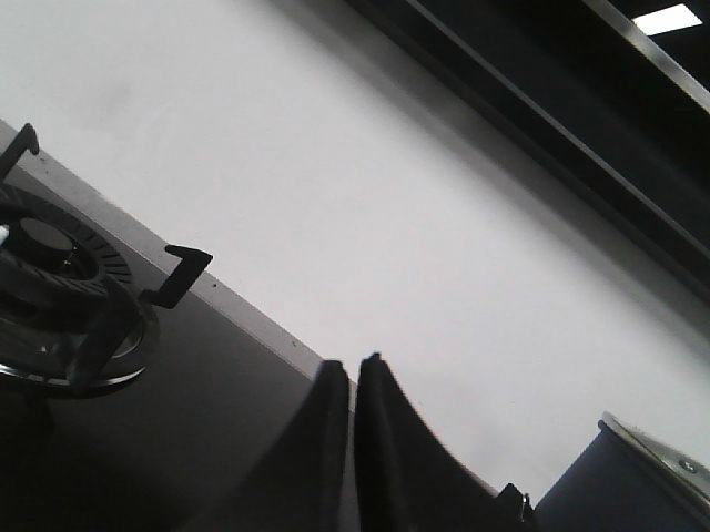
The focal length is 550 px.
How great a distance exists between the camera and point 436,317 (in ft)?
1.997

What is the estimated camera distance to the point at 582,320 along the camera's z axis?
0.612m

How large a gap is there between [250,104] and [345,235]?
171 millimetres

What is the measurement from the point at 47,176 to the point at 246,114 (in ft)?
0.652

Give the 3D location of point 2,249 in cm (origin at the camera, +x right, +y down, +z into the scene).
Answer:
(-18.7, 0.3, 29.3)

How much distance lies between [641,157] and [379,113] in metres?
0.269

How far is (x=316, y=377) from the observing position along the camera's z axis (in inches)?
4.01

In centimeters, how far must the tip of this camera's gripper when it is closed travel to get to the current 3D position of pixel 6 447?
18.7

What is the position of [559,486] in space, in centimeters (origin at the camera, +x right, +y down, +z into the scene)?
(13.2, 15.7, 35.7)

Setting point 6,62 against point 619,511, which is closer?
point 619,511

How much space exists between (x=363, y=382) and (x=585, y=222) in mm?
558

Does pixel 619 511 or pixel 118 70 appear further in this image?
pixel 118 70

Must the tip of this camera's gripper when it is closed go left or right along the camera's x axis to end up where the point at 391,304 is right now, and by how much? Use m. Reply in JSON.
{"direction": "right", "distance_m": 0.040}

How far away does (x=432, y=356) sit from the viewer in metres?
0.614

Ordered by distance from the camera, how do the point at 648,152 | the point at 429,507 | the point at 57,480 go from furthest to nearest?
the point at 648,152 > the point at 57,480 > the point at 429,507

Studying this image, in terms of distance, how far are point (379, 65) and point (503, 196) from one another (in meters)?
0.192

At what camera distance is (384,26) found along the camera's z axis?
559mm

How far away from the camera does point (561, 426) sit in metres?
0.627

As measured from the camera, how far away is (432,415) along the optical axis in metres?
0.623

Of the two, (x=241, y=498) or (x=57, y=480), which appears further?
(x=57, y=480)

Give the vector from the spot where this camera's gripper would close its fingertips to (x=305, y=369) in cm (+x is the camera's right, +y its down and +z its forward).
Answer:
(-4.9, 9.1, 42.2)

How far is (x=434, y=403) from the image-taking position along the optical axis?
62.2 centimetres

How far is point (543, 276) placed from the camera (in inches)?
23.79

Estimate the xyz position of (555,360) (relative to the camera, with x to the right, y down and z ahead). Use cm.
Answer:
(22.4, 13.1, 61.7)

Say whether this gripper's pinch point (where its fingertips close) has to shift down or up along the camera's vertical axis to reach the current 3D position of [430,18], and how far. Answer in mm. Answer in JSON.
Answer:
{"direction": "up", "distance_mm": 246}

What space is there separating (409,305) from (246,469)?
31.3 cm

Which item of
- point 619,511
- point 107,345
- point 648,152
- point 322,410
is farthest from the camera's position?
point 648,152
